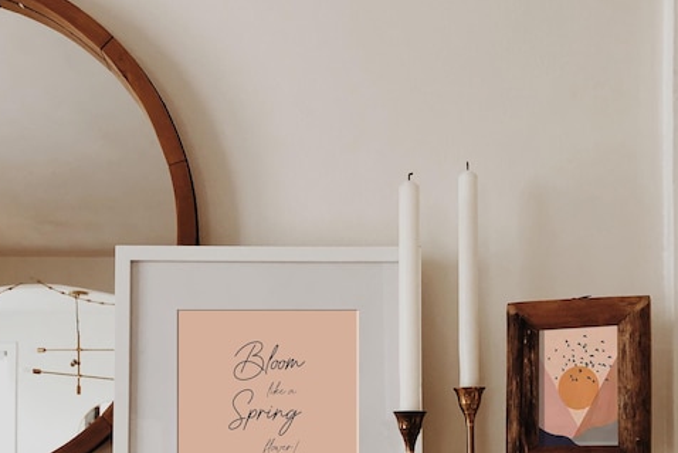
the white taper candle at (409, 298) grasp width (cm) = 2
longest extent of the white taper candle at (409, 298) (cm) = 25
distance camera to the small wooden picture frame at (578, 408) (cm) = 183
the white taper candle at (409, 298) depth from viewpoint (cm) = 183
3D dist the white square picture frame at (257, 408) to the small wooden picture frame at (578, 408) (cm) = 35
